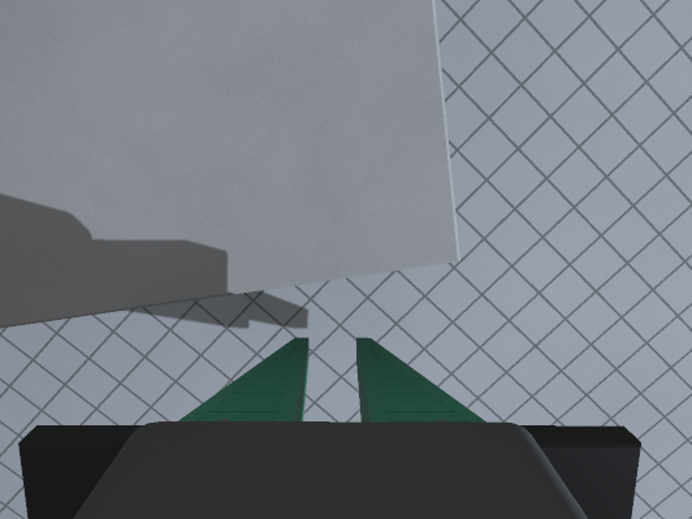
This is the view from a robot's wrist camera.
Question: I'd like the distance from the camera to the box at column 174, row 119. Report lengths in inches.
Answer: Seen from the camera, the box at column 174, row 119 lies at a depth of 4.5 in.

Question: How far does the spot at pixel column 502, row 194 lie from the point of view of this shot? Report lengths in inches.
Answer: The estimated depth of the spot at pixel column 502, row 194 from the camera is 5.8 in.

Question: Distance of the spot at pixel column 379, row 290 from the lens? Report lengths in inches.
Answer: The z-distance from the camera to the spot at pixel column 379, row 290 is 6.1 in.

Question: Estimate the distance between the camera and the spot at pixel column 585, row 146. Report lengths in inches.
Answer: Looking through the camera, the spot at pixel column 585, row 146 is about 5.7 in away.

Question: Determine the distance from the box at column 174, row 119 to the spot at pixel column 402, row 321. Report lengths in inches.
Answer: Straight-line distance, the box at column 174, row 119 to the spot at pixel column 402, row 321: 3.4 in.

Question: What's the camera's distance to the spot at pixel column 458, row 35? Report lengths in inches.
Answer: The spot at pixel column 458, row 35 sits 5.4 in from the camera.

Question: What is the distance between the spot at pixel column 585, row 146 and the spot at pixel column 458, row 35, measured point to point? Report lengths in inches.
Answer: distance from the spot at pixel column 585, row 146 to the spot at pixel column 458, row 35 is roughly 1.9 in

